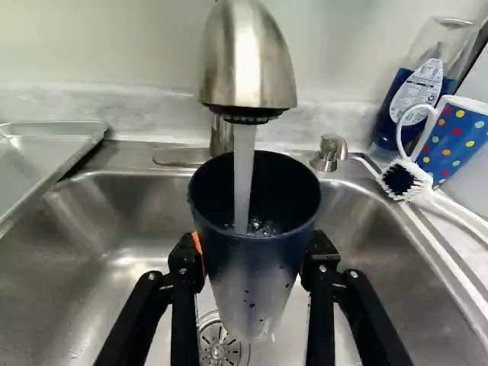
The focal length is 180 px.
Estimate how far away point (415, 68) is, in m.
0.314
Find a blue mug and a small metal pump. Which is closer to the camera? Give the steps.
Blue mug: at (457, 136), depth ≈ 25.7 cm
Small metal pump: at (330, 153), depth ≈ 33.4 cm
Depths: 25.7 < 33.4
Answer: blue mug
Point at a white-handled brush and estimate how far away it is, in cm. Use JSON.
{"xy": [404, 177], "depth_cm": 28.0}
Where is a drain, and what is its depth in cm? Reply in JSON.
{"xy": [219, 348], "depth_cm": 30.0}
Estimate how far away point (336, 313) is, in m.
0.343
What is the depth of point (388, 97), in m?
0.344
